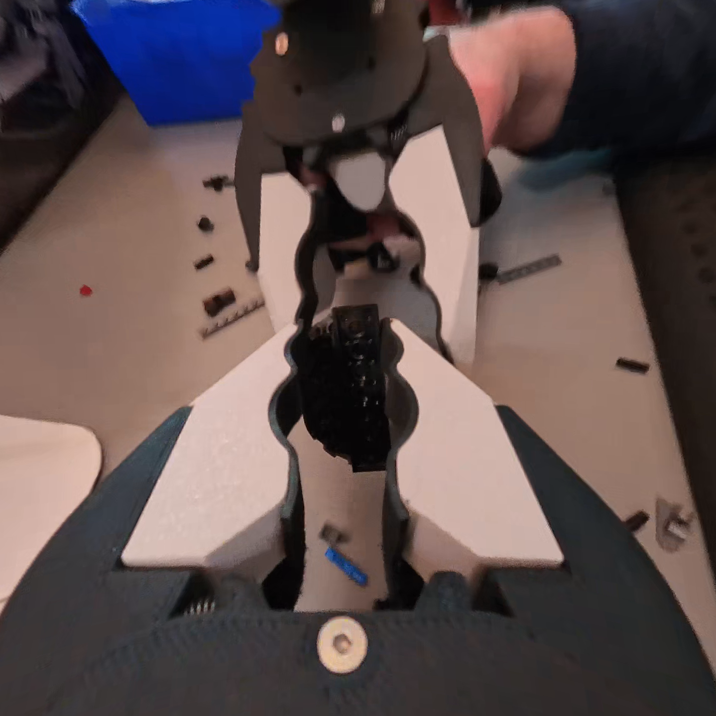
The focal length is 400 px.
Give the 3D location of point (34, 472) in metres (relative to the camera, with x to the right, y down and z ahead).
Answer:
(-0.194, 0.068, 0.231)

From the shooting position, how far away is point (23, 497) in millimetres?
223

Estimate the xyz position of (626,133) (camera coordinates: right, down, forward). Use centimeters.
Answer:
(18.1, -15.3, 28.3)

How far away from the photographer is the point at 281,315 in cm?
17.8

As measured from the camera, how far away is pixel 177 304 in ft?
0.974

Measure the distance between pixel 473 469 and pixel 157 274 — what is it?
0.310 m

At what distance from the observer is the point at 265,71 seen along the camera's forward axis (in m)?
0.170

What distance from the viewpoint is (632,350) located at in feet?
0.850

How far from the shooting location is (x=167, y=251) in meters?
0.326

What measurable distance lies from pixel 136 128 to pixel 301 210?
0.375m

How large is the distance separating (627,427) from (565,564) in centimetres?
21.0

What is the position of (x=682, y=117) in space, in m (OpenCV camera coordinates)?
(0.214, -0.160, 0.277)

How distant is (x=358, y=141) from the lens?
0.171m

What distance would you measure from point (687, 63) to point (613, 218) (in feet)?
0.315

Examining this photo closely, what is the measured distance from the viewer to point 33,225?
35.1 cm

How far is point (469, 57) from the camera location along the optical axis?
201 millimetres

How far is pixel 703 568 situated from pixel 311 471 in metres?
0.198

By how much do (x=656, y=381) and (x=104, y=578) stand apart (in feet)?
0.946
